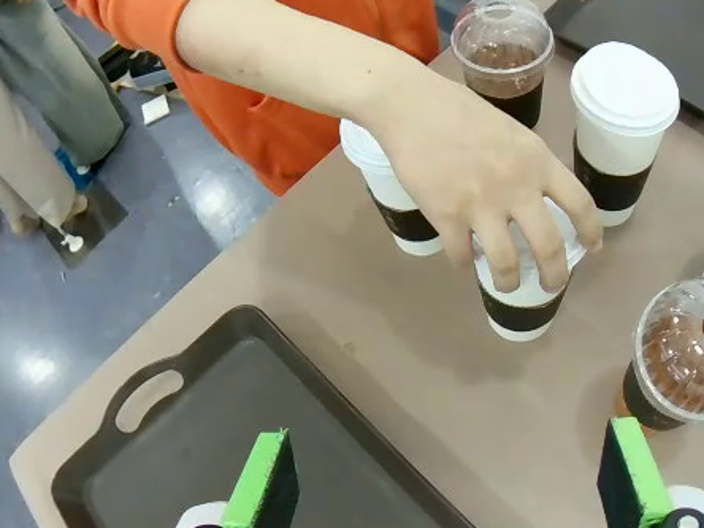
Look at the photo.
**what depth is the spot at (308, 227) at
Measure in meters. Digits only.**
0.601

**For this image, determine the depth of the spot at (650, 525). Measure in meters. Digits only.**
0.089

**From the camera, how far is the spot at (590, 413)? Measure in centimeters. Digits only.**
44.7

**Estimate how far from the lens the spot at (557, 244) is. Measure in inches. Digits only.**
12.5

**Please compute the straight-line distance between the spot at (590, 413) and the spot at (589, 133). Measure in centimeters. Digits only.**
22.7

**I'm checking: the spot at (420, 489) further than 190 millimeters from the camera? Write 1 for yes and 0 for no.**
1

